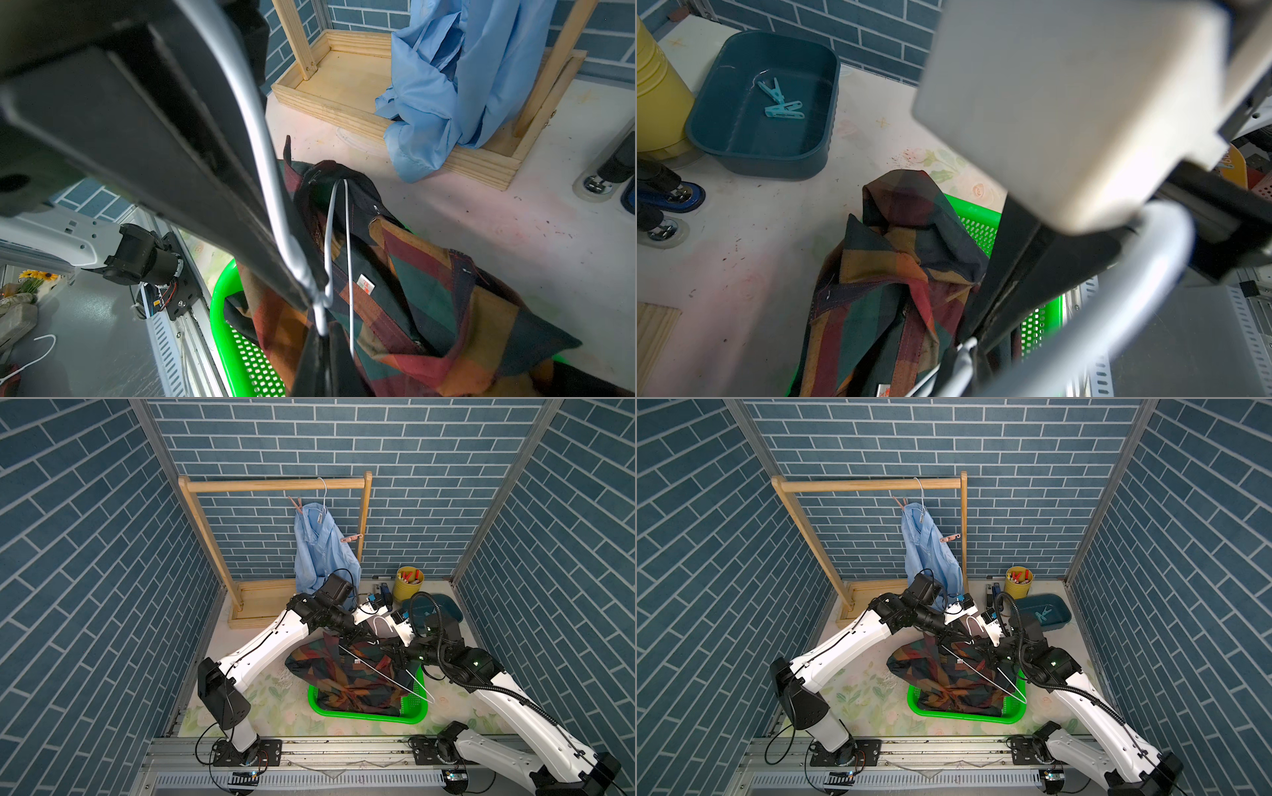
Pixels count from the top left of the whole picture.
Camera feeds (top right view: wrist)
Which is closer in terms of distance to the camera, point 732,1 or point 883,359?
point 883,359

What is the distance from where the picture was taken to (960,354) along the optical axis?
8.5 cm

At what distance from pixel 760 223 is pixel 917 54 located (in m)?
0.436

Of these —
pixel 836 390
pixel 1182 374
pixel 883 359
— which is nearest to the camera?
pixel 836 390

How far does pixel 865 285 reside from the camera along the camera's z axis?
230 millimetres

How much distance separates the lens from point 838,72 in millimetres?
452

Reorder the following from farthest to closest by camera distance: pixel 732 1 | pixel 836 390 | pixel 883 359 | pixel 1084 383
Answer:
pixel 732 1, pixel 1084 383, pixel 883 359, pixel 836 390

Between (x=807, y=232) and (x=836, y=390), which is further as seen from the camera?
(x=807, y=232)

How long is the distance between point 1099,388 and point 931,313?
32.1 cm

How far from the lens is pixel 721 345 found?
29.3cm

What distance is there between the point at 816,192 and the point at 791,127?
0.411 feet

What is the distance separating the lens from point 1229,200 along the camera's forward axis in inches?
2.81

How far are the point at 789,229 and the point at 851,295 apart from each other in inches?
8.03

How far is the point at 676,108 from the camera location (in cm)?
33.1

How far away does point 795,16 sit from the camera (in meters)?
0.546

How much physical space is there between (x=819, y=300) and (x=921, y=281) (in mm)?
90

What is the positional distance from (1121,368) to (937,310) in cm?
34.8

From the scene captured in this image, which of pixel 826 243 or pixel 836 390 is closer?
pixel 836 390

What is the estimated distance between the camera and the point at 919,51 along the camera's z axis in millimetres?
568

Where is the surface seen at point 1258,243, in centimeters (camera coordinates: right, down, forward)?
(8.9, 1.2, 7.0)

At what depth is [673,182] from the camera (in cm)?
32.3

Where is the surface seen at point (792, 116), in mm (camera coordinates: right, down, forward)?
(-275, -131, 448)

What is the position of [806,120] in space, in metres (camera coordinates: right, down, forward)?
(-0.258, -0.126, 0.456)
